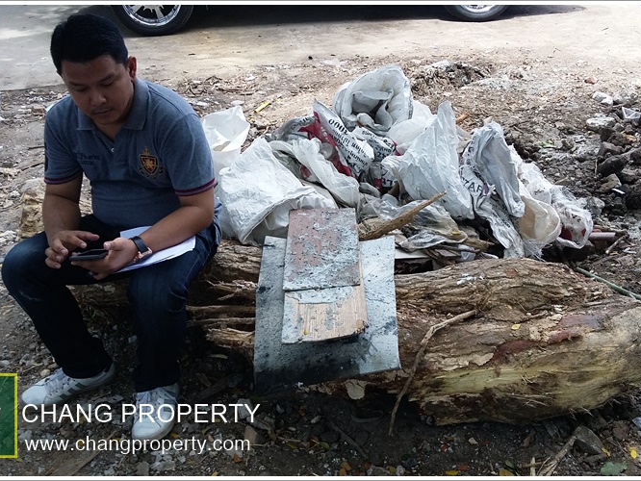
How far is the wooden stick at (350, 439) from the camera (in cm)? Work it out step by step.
Edges: (328, 422), (369, 458)
Physical size ~ 20.1 cm
Size in pixels = sqrt((369 - 328)**2 + (458 - 422)**2) = 55 px
Focal length ~ 600 px
Depth = focal length * physical size / size in pixels = 600 * 20.1 / 55 = 219.3 cm
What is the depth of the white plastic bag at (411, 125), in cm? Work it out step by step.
Edges: (429, 107), (396, 148)
Physical size ~ 31.2 cm
Size in pixels = sqrt((429 - 396)**2 + (148 - 107)**2) = 53 px
Depth = focal length * physical size / size in pixels = 600 * 31.2 / 53 = 353.2 cm
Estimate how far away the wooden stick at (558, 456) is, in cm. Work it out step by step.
Edges: (576, 436), (538, 476)
Physical size ~ 19.7 cm
Size in pixels = sqrt((576 - 538)**2 + (476 - 436)**2) = 55 px
Depth = focal length * physical size / size in pixels = 600 * 19.7 / 55 = 214.9 cm
